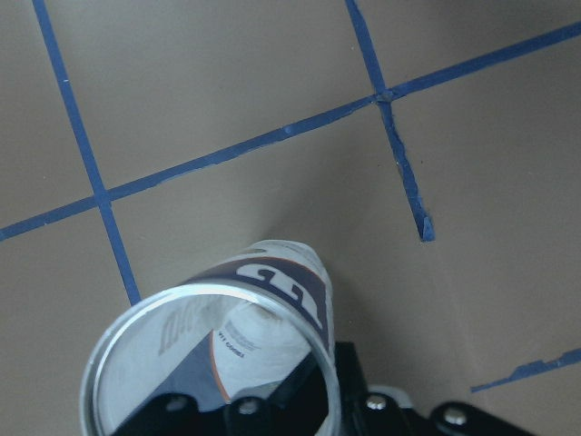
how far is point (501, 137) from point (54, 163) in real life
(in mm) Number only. 365
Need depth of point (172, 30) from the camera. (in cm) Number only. 34.3
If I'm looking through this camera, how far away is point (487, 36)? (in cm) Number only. 32.1
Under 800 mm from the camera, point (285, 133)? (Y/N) Y.
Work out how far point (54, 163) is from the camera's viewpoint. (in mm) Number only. 357
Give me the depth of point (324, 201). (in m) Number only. 0.338
